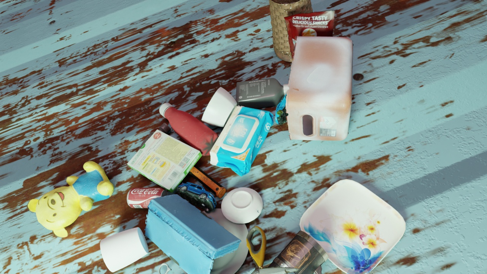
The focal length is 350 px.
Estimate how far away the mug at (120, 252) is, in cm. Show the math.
Edges: (102, 257), (146, 241)
Actual size ≈ 11.4 cm
Apparent size = √((146 - 102)² + (257 - 241)²) = 47 px
Distance = focal length × actual size / apparent size = 350 × 11.4 / 47 = 84.9 cm
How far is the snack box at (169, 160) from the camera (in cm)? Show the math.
Edges: (142, 145), (187, 173)
Actual size ≈ 14.6 cm
Apparent size = √((187 - 142)² + (173 - 145)²) = 53 px
Distance = focal length × actual size / apparent size = 350 × 14.6 / 53 = 96.4 cm
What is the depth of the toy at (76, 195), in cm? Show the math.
Edges: (40, 223), (108, 177)
Actual size ≈ 22.2 cm
Apparent size = √((108 - 40)² + (223 - 177)²) = 82 px
Distance = focal length × actual size / apparent size = 350 × 22.2 / 82 = 94.8 cm
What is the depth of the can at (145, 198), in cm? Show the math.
Edges: (127, 194), (168, 194)
Actual size ≈ 10.7 cm
Apparent size = 168 - 127 = 41 px
Distance = focal length × actual size / apparent size = 350 × 10.7 / 41 = 91.3 cm
